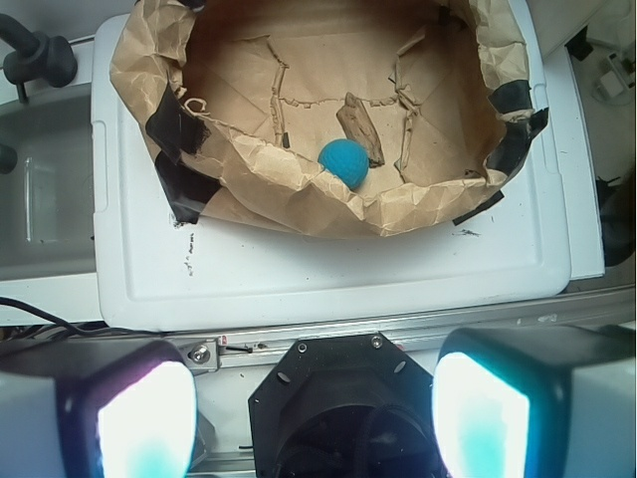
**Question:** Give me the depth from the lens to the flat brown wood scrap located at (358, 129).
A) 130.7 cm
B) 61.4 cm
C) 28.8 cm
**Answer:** C

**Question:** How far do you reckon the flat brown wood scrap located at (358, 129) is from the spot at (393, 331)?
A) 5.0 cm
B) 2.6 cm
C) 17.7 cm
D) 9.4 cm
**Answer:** C

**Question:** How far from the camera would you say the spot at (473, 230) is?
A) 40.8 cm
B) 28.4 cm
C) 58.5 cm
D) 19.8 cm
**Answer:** B

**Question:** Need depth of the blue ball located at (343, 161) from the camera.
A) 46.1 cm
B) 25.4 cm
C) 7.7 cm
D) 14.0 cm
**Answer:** B

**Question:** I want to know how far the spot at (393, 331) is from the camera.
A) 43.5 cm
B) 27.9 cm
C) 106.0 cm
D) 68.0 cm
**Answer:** B

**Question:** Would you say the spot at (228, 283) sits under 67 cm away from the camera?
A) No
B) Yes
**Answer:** B

